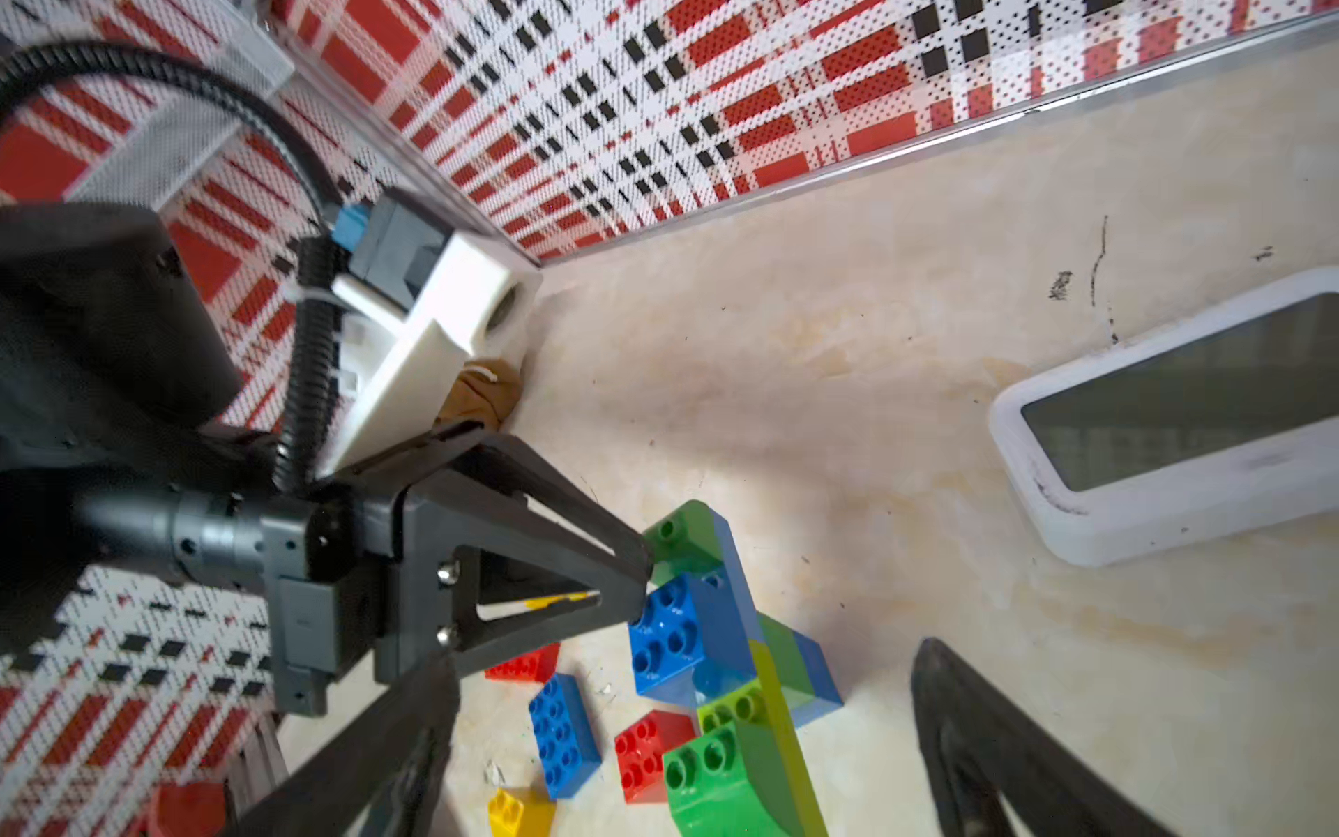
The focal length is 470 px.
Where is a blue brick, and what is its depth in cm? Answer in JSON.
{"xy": [560, 722], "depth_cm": 32.5}
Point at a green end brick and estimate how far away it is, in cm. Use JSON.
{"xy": [727, 786], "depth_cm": 14.2}
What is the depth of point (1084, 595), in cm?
21.3
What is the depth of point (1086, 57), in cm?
36.3
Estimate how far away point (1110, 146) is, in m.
0.309
